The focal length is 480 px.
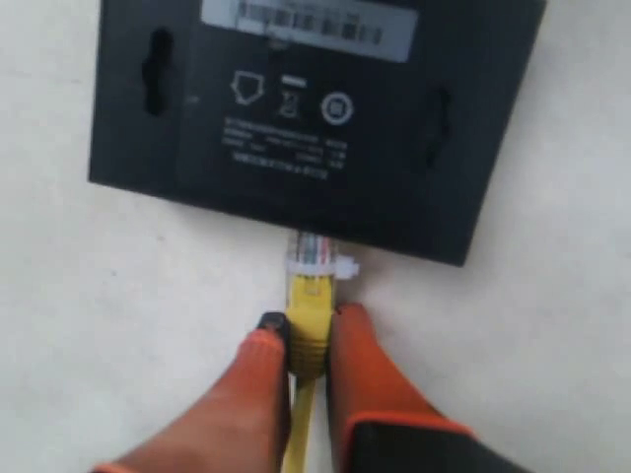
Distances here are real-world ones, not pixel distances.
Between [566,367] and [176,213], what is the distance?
0.385 ft

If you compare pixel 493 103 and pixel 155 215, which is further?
pixel 155 215

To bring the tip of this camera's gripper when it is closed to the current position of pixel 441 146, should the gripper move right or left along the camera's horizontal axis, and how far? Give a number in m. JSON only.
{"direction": "right", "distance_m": 0.026}

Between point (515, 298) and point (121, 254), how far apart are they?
113mm

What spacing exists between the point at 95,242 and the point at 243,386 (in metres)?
0.086

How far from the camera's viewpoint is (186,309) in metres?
0.147

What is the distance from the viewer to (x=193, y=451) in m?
0.062

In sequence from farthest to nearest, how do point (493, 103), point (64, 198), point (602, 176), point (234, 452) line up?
point (64, 198), point (602, 176), point (493, 103), point (234, 452)

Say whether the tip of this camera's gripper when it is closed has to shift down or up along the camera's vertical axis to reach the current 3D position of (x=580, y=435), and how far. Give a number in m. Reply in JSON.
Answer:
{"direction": "down", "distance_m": 0.031}

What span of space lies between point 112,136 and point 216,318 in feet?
0.213

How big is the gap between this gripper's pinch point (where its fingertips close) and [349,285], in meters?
0.024

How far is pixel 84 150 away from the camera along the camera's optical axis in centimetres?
13.8

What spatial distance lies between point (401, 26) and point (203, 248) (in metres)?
0.083

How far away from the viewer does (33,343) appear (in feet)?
0.518

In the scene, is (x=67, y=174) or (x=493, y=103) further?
(x=67, y=174)

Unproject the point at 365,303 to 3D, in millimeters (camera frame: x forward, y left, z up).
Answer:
(140, -15, -25)

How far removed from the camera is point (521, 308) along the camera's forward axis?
0.134m

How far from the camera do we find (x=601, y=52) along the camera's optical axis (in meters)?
0.115

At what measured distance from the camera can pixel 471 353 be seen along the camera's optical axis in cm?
13.9

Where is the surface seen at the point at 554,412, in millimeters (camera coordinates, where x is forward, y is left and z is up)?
(140, -69, -56)

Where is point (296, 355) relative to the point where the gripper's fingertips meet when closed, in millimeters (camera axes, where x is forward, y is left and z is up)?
(-5, 4, -1)

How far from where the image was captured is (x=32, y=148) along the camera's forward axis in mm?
139

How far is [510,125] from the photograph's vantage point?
0.122 m

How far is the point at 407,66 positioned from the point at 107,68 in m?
0.061

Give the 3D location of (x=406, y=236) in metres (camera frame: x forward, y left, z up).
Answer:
(0.101, -0.019, -0.004)

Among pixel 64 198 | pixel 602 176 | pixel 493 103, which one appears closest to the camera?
pixel 493 103

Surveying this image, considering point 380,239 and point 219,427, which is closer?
point 219,427
